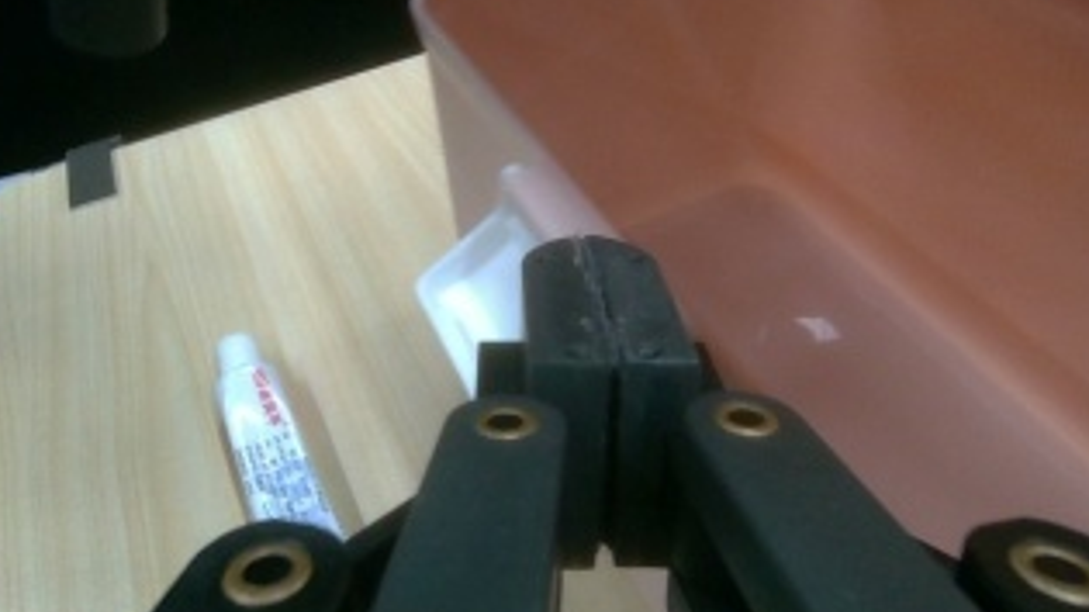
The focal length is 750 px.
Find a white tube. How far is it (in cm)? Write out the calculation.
Pixel: (285, 496)
Edges: (232, 456), (296, 430)
Size in pixels = √((296 − 232)² + (456 − 430)²) = 69 px
Real size ≈ 2.0 cm
Depth = focal length × real size ÷ size in pixels = 750 × 2.0 ÷ 69 = 21.7 cm
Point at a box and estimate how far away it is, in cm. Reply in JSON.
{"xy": [910, 140], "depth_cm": 25.7}
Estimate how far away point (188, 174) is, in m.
0.35
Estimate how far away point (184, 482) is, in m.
0.24
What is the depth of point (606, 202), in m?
0.30
